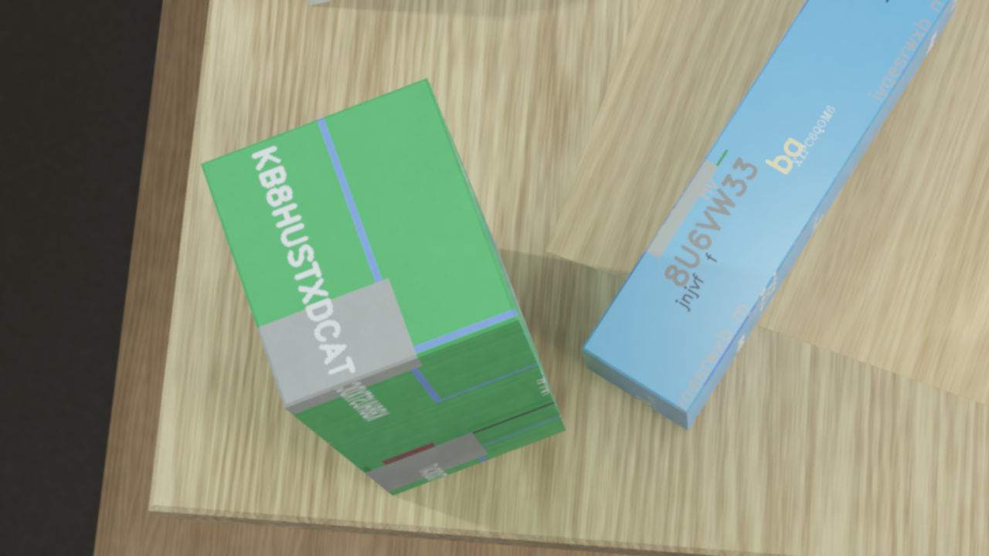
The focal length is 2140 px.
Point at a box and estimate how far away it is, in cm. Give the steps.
Location: (382, 291)
Endpoints: (262, 342), (498, 253)
Apparent size = sqrt((498 - 262)**2 + (342 - 253)**2) = 252 px
Actual size ~ 6.6 cm
Distance = focal length * actual size / apparent size = 2140 * 6.6 / 252 = 56.0 cm
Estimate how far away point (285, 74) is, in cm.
79.5
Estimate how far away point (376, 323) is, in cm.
56.3
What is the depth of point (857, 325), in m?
0.754
